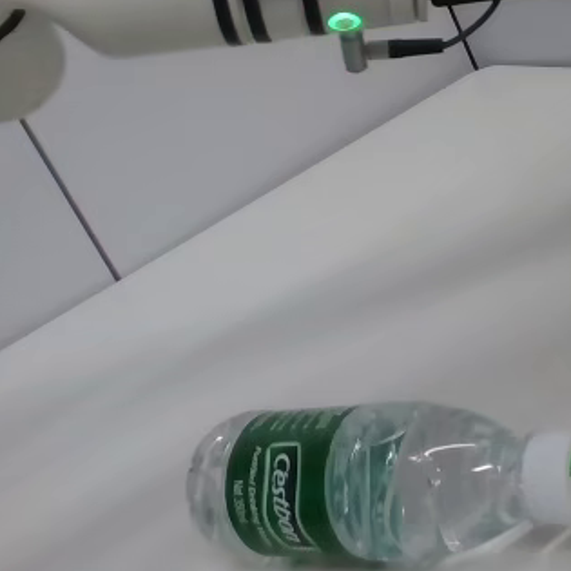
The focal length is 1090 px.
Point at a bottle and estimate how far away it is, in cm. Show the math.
Position in the image: (394, 483)
Opposite edges: (395, 405), (395, 564)
Size in the image = 564 − 405 = 159 px
Actual size ≈ 5.9 cm
Depth = focal length × actual size / size in the image = 1090 × 5.9 / 159 = 40.4 cm
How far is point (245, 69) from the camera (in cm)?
98.4
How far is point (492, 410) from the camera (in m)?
0.51
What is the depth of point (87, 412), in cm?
70.8
